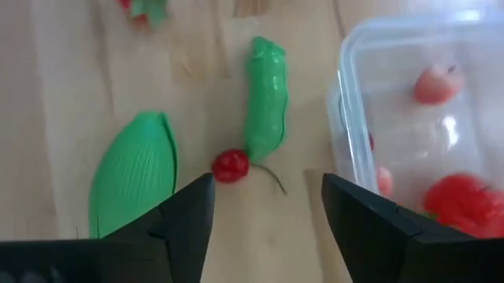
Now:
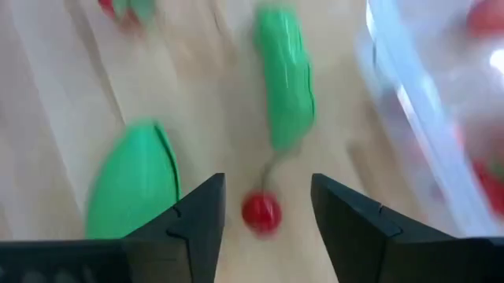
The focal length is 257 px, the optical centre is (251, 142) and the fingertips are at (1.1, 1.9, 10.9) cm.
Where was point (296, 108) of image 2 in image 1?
[269, 129]
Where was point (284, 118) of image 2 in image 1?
[257, 135]
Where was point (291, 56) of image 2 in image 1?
[274, 85]
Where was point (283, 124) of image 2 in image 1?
[255, 140]
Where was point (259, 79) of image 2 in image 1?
[244, 96]
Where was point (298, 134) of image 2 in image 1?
[266, 150]
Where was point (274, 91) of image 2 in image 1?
[253, 111]
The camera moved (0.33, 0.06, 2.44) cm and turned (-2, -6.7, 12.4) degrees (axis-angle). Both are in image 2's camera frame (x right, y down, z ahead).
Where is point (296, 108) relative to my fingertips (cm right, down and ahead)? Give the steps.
In image 1: (269, 129)
Lens distortion: small
Corrected for the turn = (269, 129) rotated by (2, 6.7, -12.4) degrees = (295, 113)
Shift in y = 113 - 108 = 5 px, too small to triangulate
Estimated depth ≈ 14.6 cm
Right of the camera = (x - centre x) · depth / focal length = (296 - 251) · 14.6 / 257 = 2.6 cm
Down from the camera = (y - centre y) · depth / focal length = (108 - 142) · 14.6 / 257 = -1.9 cm
Offset = (right, down, depth) - fingertips = (2.6, -1.9, 14.6) - (1.1, 1.9, 10.9) = (1.5, -3.8, 3.7) cm
Would closing now pinch that exact spot? no
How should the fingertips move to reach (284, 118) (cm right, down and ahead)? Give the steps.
In image 1: (257, 135)
Lens distortion: small
Corrected for the turn = (257, 135) rotated by (2, 6.7, -12.4) degrees = (284, 122)
Shift in y = 122 - 118 = 4 px, too small to triangulate
Estimated depth ≈ 14.8 cm
Right of the camera = (x - centre x) · depth / focal length = (284 - 251) · 14.8 / 257 = 1.9 cm
Down from the camera = (y - centre y) · depth / focal length = (118 - 142) · 14.8 / 257 = -1.4 cm
Offset = (right, down, depth) - fingertips = (1.9, -1.4, 14.8) - (1.1, 1.9, 10.9) = (0.8, -3.3, 3.9) cm
Would closing now pinch that exact spot? no
